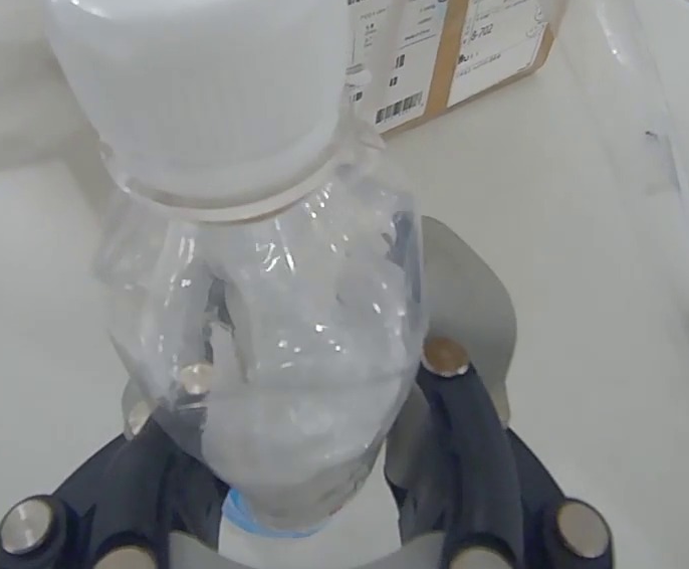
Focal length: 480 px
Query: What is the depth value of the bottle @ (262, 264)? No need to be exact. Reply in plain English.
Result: In this image, the depth of the bottle @ (262, 264) is roughly 0.07 m.
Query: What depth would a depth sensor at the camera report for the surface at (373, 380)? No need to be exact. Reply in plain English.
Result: Looking through the camera, the surface at (373, 380) is about 0.08 m away.
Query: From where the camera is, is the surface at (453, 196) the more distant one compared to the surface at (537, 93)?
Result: No.
